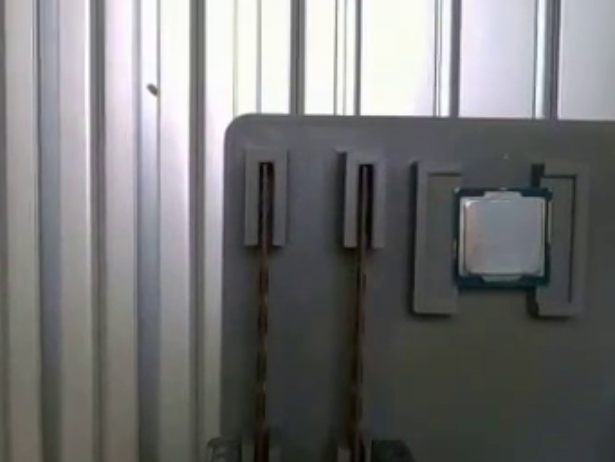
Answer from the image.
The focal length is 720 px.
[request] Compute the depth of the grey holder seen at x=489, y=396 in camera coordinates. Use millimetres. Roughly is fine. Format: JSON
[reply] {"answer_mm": 287}
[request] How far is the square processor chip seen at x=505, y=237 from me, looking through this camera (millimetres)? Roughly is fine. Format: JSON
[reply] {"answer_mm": 273}
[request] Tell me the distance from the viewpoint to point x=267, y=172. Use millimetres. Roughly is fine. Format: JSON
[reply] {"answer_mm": 269}
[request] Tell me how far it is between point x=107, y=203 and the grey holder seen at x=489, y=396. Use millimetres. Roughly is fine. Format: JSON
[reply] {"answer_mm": 170}
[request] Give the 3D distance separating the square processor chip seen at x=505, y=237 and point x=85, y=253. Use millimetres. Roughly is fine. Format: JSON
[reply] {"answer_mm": 164}
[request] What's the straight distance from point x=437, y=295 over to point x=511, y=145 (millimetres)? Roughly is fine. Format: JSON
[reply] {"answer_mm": 65}
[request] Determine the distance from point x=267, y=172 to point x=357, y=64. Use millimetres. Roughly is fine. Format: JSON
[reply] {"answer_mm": 58}
